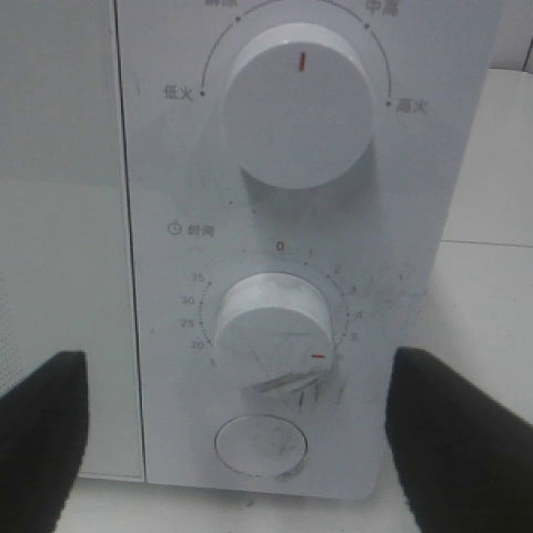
The estimated width of the timer knob @ [274, 328] is 0.036 metres.
Depth comparison of the round button @ [261, 448] and the timer knob @ [274, 328]: the farther is the round button.
